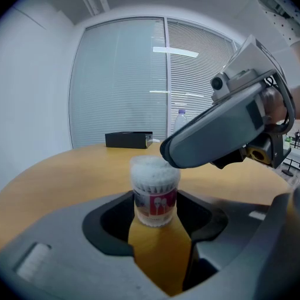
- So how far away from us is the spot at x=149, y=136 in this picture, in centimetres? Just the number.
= 54.1
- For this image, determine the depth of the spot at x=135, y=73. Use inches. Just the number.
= 27.5
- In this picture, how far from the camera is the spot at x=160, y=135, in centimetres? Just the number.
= 87.1
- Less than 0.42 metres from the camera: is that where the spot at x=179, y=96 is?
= nope
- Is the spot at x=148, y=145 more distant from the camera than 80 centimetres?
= nope
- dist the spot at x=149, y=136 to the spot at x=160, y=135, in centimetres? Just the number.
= 35.4
